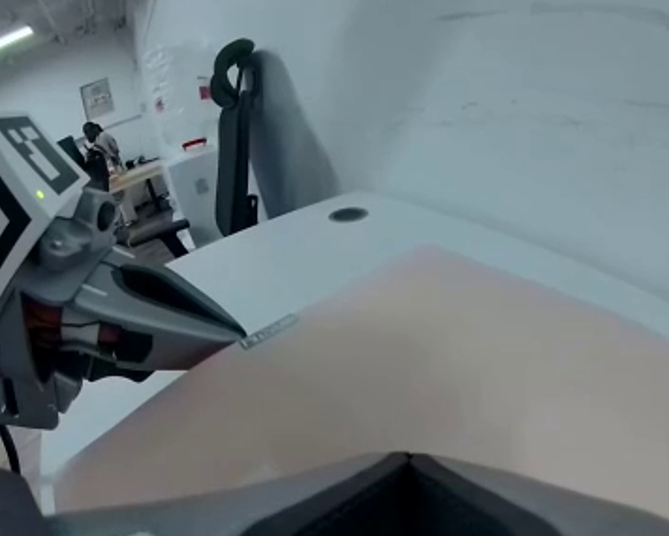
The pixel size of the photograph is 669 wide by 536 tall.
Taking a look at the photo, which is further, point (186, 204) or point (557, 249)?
point (186, 204)

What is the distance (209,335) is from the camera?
0.168 m

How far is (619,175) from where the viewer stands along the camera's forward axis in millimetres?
224

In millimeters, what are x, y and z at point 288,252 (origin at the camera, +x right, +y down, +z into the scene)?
(-68, -23, 433)

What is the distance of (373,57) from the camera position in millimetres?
477

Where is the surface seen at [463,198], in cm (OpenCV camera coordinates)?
(20.7, -12.1, 43.5)

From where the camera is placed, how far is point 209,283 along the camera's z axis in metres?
0.406

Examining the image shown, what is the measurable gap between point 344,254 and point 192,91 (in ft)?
3.941

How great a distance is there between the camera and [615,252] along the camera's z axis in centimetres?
25.0

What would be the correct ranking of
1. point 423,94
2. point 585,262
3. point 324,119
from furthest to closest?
point 324,119, point 423,94, point 585,262

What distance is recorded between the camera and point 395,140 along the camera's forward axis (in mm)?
515

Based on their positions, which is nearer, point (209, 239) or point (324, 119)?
point (324, 119)

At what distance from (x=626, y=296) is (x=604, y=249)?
0.071m

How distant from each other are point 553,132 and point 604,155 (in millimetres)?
71

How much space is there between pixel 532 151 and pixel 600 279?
0.643 feet

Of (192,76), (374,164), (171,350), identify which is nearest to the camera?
(171,350)

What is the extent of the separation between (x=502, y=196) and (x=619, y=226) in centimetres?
17.2

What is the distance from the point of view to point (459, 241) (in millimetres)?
385

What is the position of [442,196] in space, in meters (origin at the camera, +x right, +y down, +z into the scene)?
(0.183, -0.130, 0.470)

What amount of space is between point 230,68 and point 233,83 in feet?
0.166

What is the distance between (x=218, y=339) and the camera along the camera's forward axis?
0.172 meters

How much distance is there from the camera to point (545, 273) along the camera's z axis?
28.9cm

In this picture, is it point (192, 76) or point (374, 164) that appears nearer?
point (374, 164)
